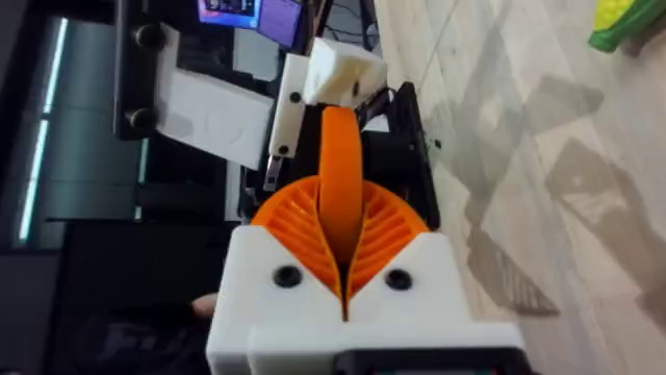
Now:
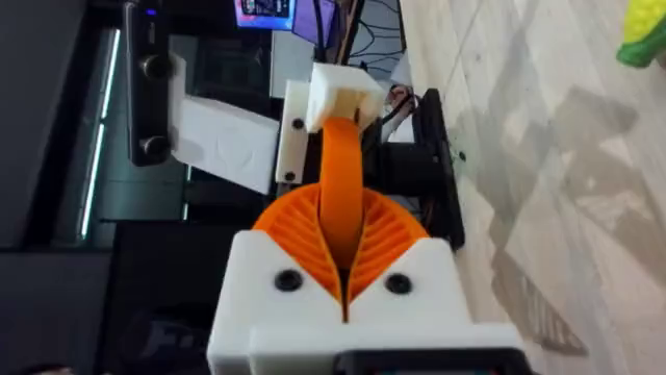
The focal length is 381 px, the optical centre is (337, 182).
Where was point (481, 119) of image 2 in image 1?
[456, 109]
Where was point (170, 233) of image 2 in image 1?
[126, 232]
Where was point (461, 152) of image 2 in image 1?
[436, 140]
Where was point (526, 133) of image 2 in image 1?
[500, 119]
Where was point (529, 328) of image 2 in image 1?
[504, 298]
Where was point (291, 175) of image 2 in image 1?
[285, 148]
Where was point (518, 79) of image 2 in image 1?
[493, 70]
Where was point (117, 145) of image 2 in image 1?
[62, 142]
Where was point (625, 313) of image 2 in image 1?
[593, 271]
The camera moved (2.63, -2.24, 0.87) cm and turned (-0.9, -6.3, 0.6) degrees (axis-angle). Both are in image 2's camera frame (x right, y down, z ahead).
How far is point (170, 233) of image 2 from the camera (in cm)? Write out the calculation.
Match in image 1: (126, 232)
Lens distortion: small
Without the rotation = (126, 232) rotated by (0.9, 6.3, -0.6) degrees = (179, 225)
Disparity in x = 179 − 170 = 9 px, too small to triangulate
Depth by eye ≈ 129.4 cm
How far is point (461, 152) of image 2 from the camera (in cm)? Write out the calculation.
Match in image 1: (436, 140)
Lens distortion: small
Without the rotation = (436, 140) rotated by (0.9, 6.3, -0.6) degrees = (482, 131)
Disparity in x = 482 − 461 = 21 px
Pixels from centre = 482 − 337 = 145 px
Depth = (focal length × move right − pixels from centre × move ahead) ÷ disparity = (381 × 2.63 − 145 × 0.87) ÷ 21 = (1002.03 − 126.15) ÷ 21 = 875.88 ÷ 21 = 41.7 cm
